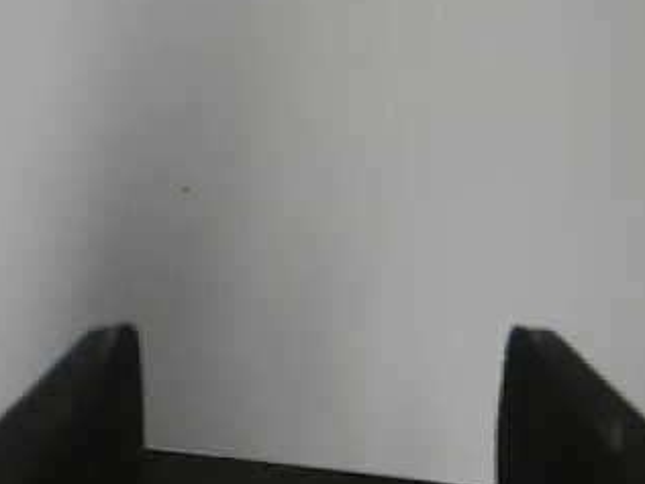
between the spot at pixel column 39, row 462 and the spot at pixel column 239, row 405 which is further from camera -> The spot at pixel column 239, row 405
Depth reading at the spot at pixel column 321, row 354 (mm)? -> ~322 mm
Along the viewing direction, how far away is the spot at pixel column 521, row 90 (mm)? -> ~334 mm
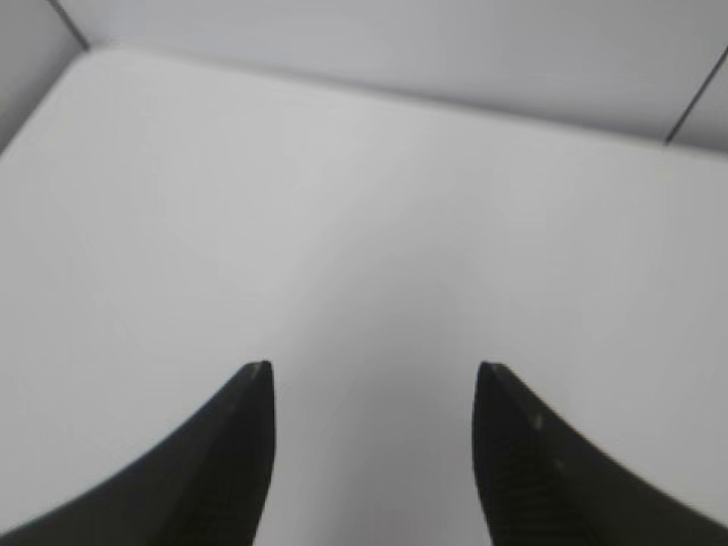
between the spot at pixel column 21, row 367 and the spot at pixel column 175, row 36 which is further from camera -> The spot at pixel column 175, row 36
Depth reading at the spot at pixel column 249, row 355 (mm)? -> ~251 mm
Along the viewing direction, how far away is the spot at pixel column 535, row 328 (mm)? -> ~245 mm
